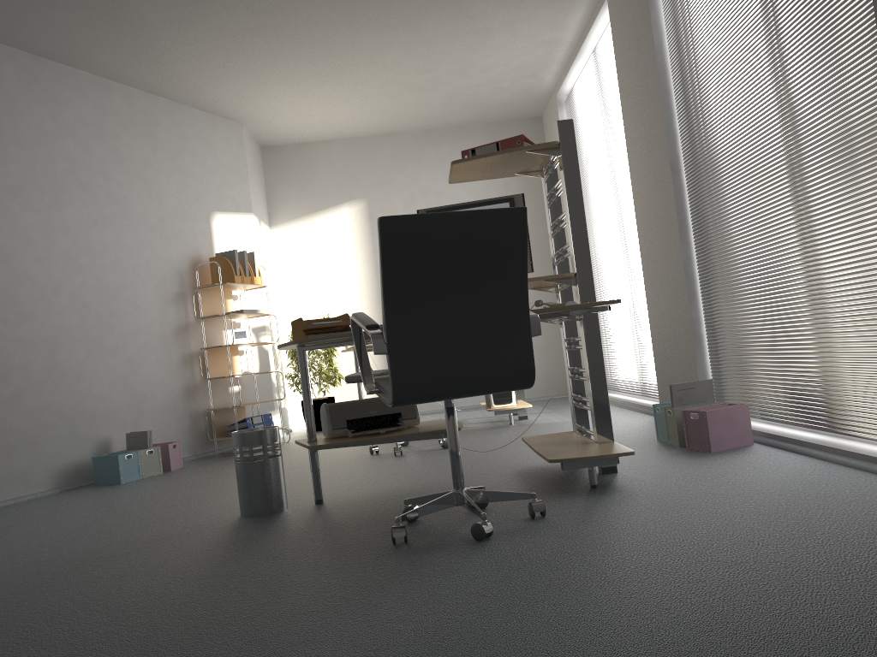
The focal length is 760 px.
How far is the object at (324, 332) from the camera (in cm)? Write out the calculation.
Endpoints: (291, 335), (351, 330)
Real span ≈ 28.1 cm
Span in pixels = √((351 - 291)² + (335 - 330)²) = 60 px
Distance = focal length · real span / span in pixels = 760 · 28.1 / 60 = 355.9 cm
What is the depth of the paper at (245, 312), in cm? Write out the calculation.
Endpoints: (228, 311), (267, 313)
Real span ≈ 33.2 cm
Span in pixels = √((267 - 228)² + (313 - 311)²) = 39 px
Distance = focal length · real span / span in pixels = 760 · 33.2 / 39 = 647.0 cm
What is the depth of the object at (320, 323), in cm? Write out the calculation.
Endpoints: (291, 327), (349, 322)
Real span ≈ 27.4 cm
Span in pixels = √((349 - 291)² + (327 - 322)²) = 58 px
Distance = focal length · real span / span in pixels = 760 · 27.4 / 58 = 359.0 cm
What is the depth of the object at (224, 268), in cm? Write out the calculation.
Endpoints: (211, 278), (244, 278)
Real span ≈ 27.8 cm
Span in pixels = 244 - 211 = 33 px
Distance = focal length · real span / span in pixels = 760 · 27.8 / 33 = 640.2 cm
